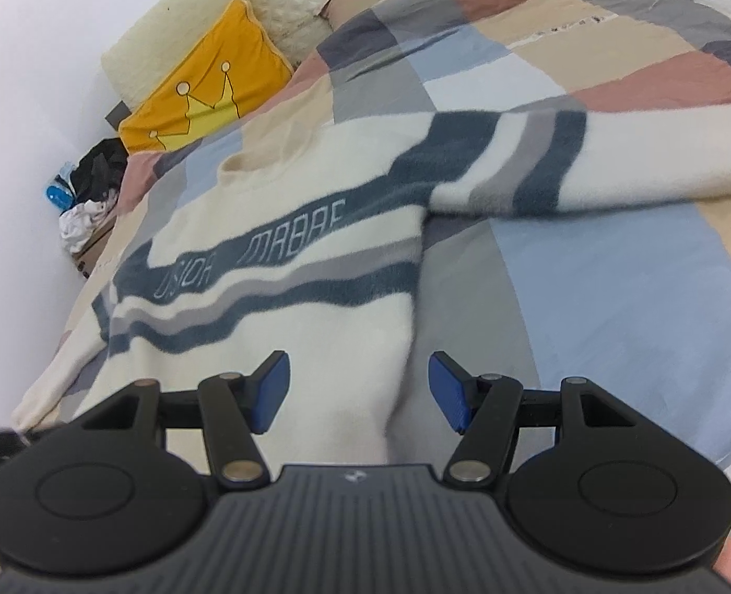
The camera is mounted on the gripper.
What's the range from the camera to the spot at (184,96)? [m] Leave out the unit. 0.962
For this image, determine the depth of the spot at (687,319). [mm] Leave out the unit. 171
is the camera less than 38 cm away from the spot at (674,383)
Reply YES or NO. YES.
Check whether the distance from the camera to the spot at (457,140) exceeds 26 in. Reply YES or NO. NO.
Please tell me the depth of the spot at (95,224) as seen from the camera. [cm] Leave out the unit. 115.1
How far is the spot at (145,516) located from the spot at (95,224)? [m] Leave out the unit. 1.492
